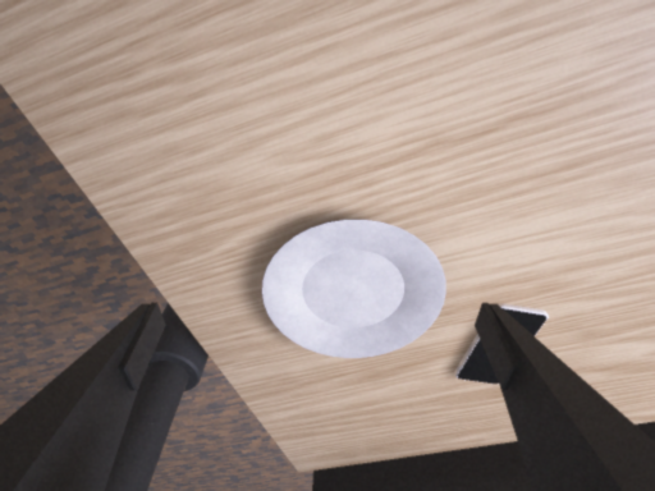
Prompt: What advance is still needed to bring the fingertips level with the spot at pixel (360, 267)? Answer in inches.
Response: 9.7 inches

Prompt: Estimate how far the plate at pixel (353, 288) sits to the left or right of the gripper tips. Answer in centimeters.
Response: right by 3.6 centimeters

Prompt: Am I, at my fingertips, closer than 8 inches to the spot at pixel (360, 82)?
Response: no

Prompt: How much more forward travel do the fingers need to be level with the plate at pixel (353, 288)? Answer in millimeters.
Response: 246 millimeters

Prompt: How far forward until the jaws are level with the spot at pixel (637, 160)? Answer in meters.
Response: 0.246 meters

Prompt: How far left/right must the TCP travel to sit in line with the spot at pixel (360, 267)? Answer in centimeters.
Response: right by 4.3 centimeters

